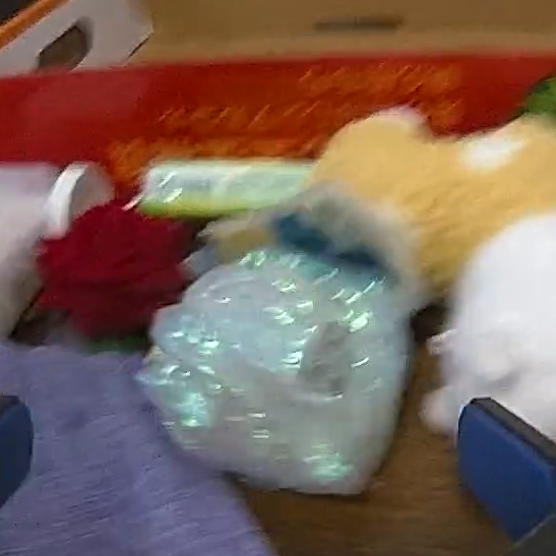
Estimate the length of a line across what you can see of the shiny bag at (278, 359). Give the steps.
Actual size ≈ 6.3 cm
Opposite edges: (243, 479), (309, 258)
Size in pixels = √((309 − 243)² + (479 − 258)²) = 231 px
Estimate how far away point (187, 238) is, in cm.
27.0
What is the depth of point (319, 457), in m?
0.187
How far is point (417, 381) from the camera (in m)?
0.229
